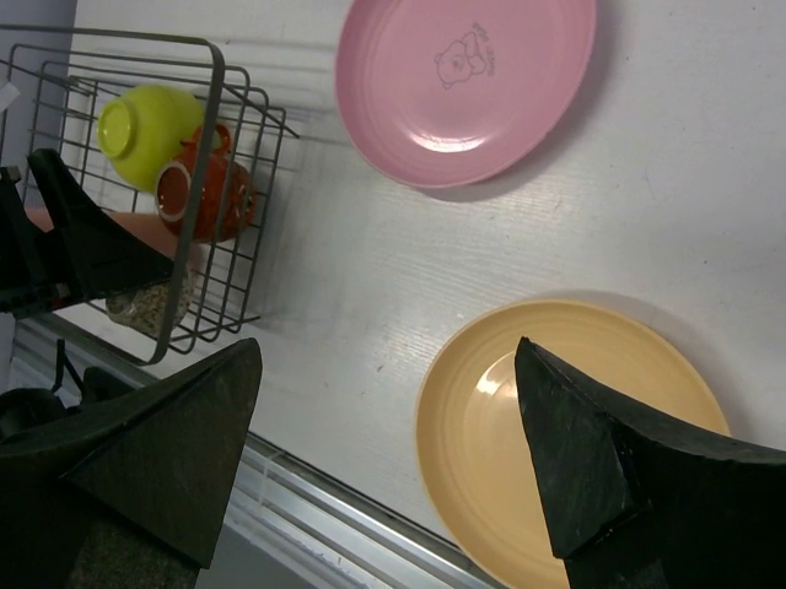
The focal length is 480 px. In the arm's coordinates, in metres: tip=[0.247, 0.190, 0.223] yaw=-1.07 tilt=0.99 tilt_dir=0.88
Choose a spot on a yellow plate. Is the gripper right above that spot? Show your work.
Yellow plate: pixel (473, 453)
Spot straight below the gripper: (547, 322)
Gap right in the picture ≈ -0.056 m
Gap up in the picture ≈ -0.099 m
Picture right, in the arm's axes = (cos(yaw), sin(yaw)) = (cos(-1.07), sin(-1.07)) = (0.480, -0.877)
Picture up, in the arm's axes = (-sin(yaw), cos(yaw)) = (0.877, 0.480)
Move = gap right × picture right + gap up × picture up = -0.056 × (0.480, -0.877) + (-0.099) × (0.877, 0.480) = (-0.114, 0.002) m
New position = tip + move = (0.247, 0.190) + (-0.114, 0.002) = (0.133, 0.192) m
Distance to move = √((-0.114)² + 0.002²) = 0.114 m
Lined up (within 0.02 m)? 0.114 ≥ 0.02, so no
